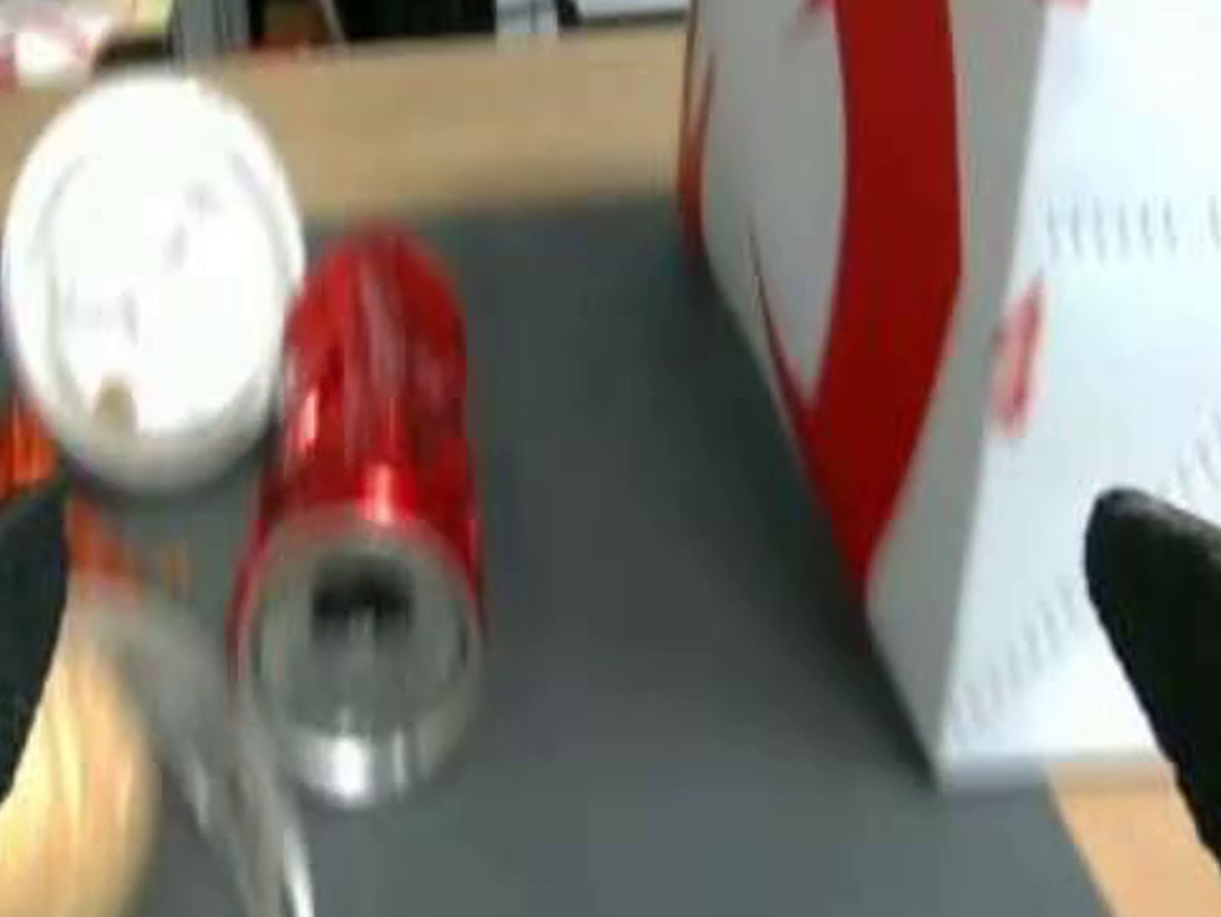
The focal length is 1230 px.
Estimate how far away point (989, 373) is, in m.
0.238
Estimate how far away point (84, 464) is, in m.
0.380
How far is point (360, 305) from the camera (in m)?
0.346
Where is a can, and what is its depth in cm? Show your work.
Pixel: (360, 576)
Edges: (254, 518), (477, 518)
Size in the image = 477 - 254 = 223 px
Real size: about 5.1 cm
Distance from the camera = focal length * real size / size in the image = 1230 * 5.1 / 223 = 28.1 cm
